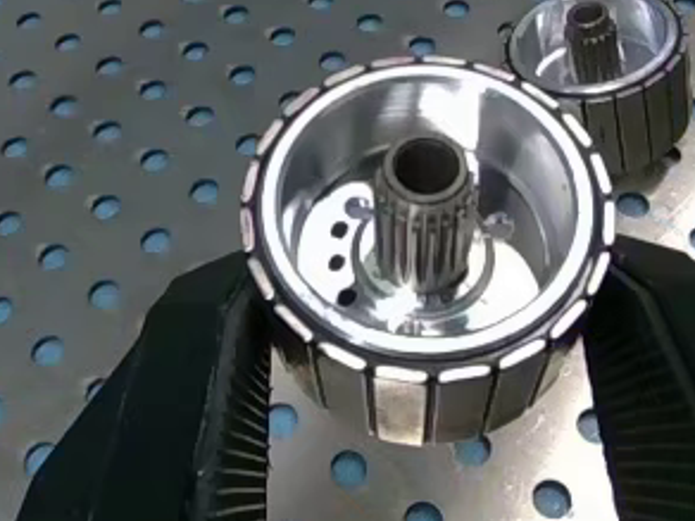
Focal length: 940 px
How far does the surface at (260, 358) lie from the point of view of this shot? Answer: I'd estimate 9.8 centimeters.
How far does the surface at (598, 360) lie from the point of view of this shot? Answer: I'd estimate 10.0 centimeters.
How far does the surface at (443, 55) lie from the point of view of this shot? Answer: I'd estimate 22.2 centimeters.
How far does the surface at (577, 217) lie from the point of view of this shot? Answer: I'd estimate 9.5 centimeters.
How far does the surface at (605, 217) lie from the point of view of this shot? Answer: I'd estimate 9.5 centimeters.
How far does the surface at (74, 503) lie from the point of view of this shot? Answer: I'd estimate 6.9 centimeters.
